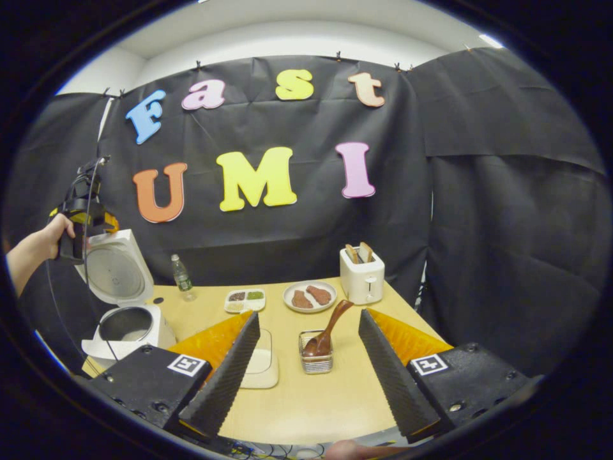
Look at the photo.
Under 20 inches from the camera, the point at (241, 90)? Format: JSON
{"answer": false}

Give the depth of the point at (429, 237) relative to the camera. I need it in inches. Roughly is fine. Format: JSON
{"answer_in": 41}

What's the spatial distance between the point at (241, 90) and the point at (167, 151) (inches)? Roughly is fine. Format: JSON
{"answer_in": 21}

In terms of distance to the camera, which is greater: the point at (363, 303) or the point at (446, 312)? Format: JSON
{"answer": "point at (446, 312)"}

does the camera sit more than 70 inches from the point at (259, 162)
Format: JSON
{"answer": false}

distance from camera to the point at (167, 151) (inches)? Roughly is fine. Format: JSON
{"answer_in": 30}

